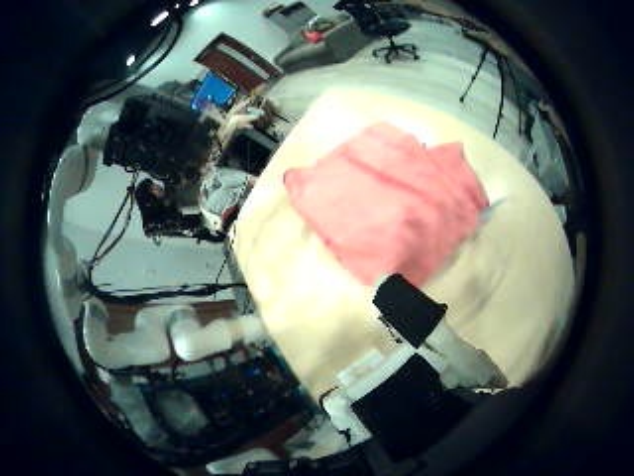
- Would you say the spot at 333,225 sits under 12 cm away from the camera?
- no
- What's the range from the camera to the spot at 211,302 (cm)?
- roughly 136.6 cm
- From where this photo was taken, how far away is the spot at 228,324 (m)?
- roughly 0.357 m
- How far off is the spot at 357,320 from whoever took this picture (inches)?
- roughly 10.5 in
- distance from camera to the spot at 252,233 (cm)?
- roughly 52.2 cm
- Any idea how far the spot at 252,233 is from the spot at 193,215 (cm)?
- roughly 35.5 cm
